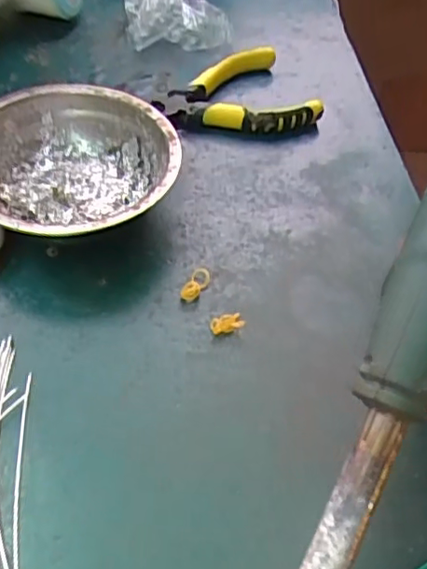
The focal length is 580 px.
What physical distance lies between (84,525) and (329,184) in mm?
264

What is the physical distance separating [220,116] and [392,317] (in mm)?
258

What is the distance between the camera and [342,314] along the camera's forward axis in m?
0.33

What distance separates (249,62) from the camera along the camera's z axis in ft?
1.47

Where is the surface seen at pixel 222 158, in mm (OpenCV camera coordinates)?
(6, -83, 406)

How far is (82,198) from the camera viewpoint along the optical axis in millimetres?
354

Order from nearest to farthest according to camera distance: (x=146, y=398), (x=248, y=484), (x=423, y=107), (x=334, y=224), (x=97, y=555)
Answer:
(x=97, y=555) < (x=248, y=484) < (x=146, y=398) < (x=334, y=224) < (x=423, y=107)

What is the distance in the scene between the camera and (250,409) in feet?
0.96

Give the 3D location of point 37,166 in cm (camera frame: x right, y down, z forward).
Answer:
(-11.1, -7.3, 38.0)

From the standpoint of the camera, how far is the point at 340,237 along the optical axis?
368mm

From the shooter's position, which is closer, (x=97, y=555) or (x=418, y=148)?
(x=97, y=555)

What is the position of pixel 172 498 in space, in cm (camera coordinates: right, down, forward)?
(-1.9, 10.0, 26.0)

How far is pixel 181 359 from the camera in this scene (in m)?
0.31

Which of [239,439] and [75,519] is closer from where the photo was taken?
[75,519]

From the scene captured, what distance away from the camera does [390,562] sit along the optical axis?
0.801 ft

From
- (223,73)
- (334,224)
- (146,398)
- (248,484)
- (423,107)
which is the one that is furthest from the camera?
(423,107)

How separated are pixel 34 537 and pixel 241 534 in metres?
0.09

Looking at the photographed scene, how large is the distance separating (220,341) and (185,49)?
0.852 feet

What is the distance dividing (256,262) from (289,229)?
1.33 inches

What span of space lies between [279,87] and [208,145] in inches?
3.25

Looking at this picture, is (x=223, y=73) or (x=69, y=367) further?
(x=223, y=73)

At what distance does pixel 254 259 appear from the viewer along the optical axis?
1.163 feet

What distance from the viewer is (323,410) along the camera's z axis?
289 millimetres
